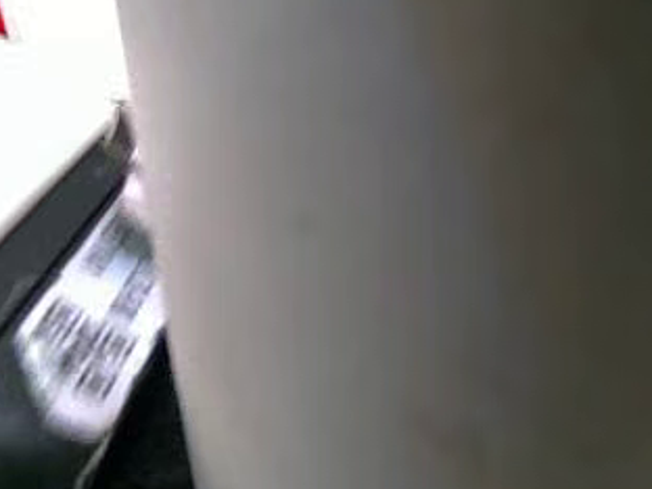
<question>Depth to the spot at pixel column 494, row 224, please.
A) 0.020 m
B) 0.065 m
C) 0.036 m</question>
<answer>C</answer>
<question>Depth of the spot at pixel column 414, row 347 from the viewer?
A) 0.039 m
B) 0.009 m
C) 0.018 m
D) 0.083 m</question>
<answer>A</answer>
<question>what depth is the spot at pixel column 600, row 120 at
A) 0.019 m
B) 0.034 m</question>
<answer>B</answer>
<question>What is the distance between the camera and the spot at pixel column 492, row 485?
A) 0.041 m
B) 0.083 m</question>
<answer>A</answer>
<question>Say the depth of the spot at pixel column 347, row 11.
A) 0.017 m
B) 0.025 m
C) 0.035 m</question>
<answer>C</answer>
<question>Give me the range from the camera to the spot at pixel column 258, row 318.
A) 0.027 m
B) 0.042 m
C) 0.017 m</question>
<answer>B</answer>
